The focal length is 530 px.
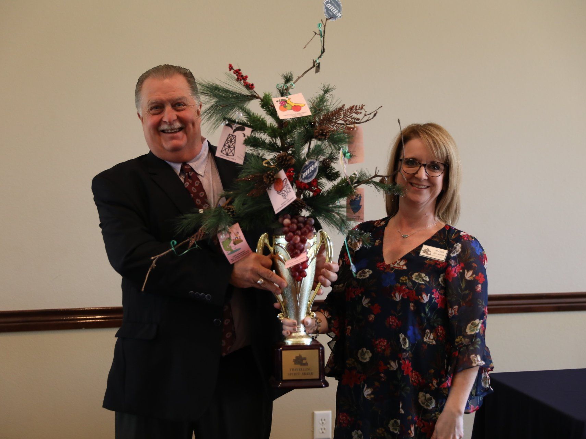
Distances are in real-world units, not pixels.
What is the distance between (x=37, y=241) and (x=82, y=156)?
440 mm

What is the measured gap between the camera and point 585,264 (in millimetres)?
2983

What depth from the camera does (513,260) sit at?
2.89m

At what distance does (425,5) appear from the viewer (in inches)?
110

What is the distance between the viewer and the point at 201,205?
5.06 feet

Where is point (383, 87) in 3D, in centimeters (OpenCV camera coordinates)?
(47, -68, 275)

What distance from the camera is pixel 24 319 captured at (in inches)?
95.3

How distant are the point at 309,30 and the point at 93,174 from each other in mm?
1273

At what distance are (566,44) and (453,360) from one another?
2.26 m

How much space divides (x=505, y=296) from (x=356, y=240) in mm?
1564

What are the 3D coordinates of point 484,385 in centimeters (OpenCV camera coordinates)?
(55, 48, 153)

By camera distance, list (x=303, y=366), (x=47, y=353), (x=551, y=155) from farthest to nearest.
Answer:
(x=551, y=155), (x=47, y=353), (x=303, y=366)

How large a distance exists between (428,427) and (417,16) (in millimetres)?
2107

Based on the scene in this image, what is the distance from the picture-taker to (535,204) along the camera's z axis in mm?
2910

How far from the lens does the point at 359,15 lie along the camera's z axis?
273 cm

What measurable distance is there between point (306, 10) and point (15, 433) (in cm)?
245

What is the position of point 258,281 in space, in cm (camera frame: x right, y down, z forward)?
(-9, 16, 138)

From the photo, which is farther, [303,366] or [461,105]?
[461,105]

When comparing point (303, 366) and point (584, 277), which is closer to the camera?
point (303, 366)

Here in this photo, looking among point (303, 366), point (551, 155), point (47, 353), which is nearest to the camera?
point (303, 366)

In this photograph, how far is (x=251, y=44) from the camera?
2.62 metres

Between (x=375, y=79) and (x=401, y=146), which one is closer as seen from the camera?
(x=401, y=146)

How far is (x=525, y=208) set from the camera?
2.90m
